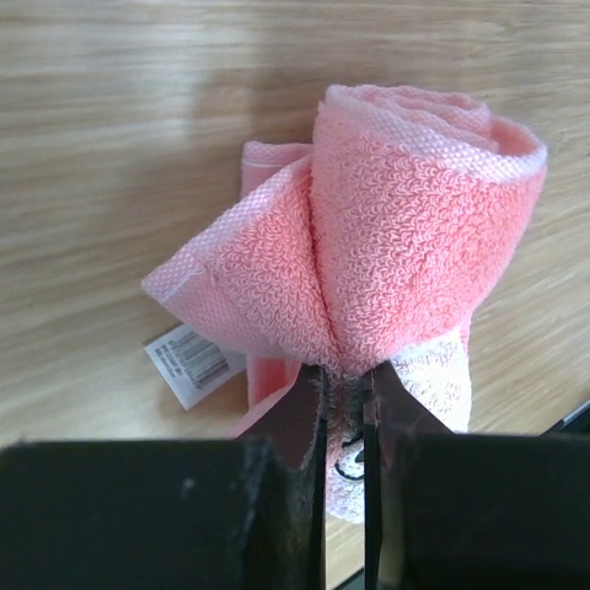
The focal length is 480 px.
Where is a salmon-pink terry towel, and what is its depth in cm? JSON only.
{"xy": [365, 240], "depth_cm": 10.7}
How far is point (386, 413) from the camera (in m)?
0.091
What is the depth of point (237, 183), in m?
0.137
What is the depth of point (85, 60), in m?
0.103
